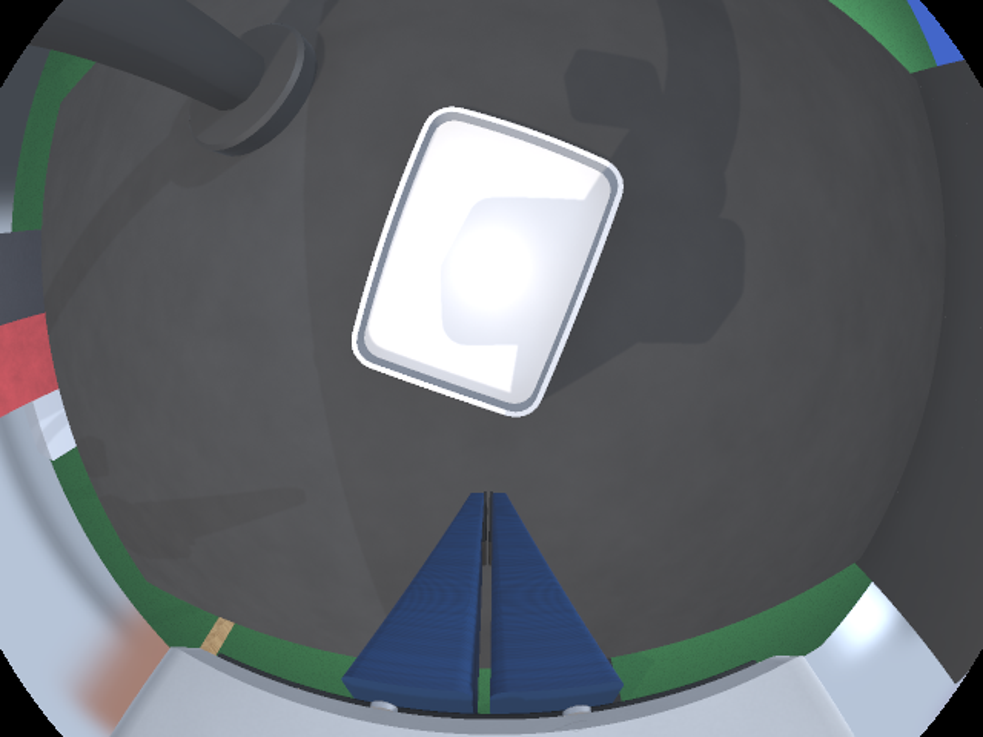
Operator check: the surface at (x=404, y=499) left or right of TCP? Left.
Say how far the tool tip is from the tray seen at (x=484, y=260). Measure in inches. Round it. 4 inches.
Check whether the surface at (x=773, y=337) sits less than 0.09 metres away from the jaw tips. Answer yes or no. No.
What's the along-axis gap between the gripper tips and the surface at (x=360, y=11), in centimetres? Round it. 5 centimetres.
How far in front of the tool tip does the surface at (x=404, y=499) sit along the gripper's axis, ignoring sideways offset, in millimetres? 62 millimetres.
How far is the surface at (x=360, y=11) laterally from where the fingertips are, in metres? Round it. 0.08 metres left.
